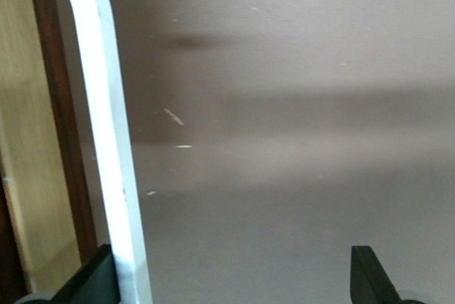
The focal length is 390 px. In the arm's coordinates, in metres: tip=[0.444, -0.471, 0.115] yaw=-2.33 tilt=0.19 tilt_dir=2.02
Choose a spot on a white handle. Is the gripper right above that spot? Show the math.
White handle: at (112, 146)
Going straight down, the gripper lands at: (260, 149)
Gap right in the image ~ -0.037 m
Gap up in the image ~ 0.058 m
Image right, in the arm's axes = (cos(yaw), sin(yaw)) = (cos(-2.33), sin(-2.33)) = (-0.688, -0.725)
Image up, in the arm's axes = (-sin(yaw), cos(yaw)) = (0.725, -0.688)
Move = gap right * image right + gap up * image up = -0.037 * (-0.688, -0.725) + 0.058 * (0.725, -0.688) = (0.068, -0.013) m
New position = tip + move = (0.444, -0.471) + (0.068, -0.013) = (0.512, -0.484) m
Distance to move = sqrt(0.068**2 + (-0.013)**2) = 0.069 m
Lined up (within 0.02 m)? 0.069 >= 0.02, so no
